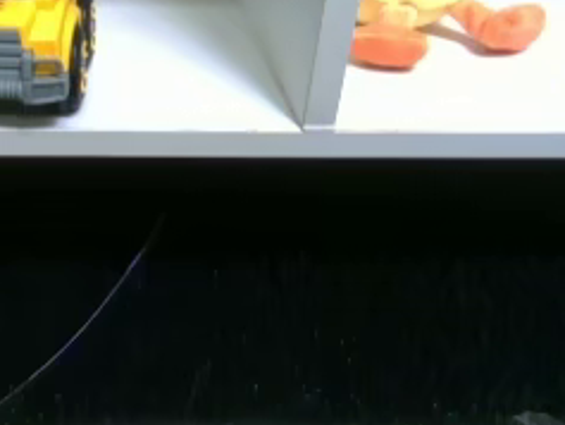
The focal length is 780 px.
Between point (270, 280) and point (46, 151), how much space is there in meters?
0.140

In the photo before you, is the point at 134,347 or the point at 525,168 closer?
the point at 134,347

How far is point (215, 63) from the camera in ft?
1.158

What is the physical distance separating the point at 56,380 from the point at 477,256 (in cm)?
22.8

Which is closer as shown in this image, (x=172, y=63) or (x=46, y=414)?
(x=46, y=414)

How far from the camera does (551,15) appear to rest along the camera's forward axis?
44.6 centimetres

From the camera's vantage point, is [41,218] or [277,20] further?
[41,218]

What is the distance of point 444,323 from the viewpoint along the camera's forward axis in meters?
0.377

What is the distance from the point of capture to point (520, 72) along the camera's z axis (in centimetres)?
37.5

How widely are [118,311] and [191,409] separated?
0.065 m

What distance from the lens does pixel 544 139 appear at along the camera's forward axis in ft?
1.080

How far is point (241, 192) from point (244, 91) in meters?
0.125

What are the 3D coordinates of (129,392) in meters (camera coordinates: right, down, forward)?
(-0.060, 0.072, 0.304)

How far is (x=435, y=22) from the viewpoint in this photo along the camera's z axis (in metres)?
0.390

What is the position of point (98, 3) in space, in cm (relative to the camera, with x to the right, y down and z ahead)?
(-9.6, -11.1, 40.1)

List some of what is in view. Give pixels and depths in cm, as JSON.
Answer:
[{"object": "truck", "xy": [5, 5], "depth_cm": 26.0}]

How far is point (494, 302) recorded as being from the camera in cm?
39.6

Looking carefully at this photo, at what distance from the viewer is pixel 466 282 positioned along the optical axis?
1.332 ft
